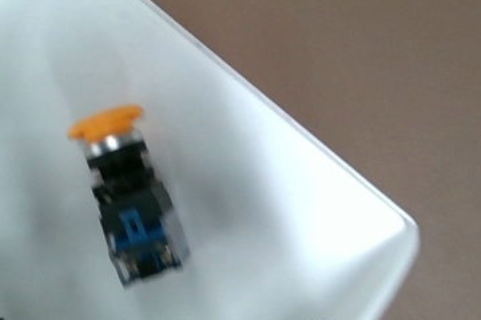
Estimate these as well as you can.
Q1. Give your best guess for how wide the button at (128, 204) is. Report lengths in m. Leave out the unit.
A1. 0.032

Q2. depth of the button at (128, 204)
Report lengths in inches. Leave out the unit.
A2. 9.3

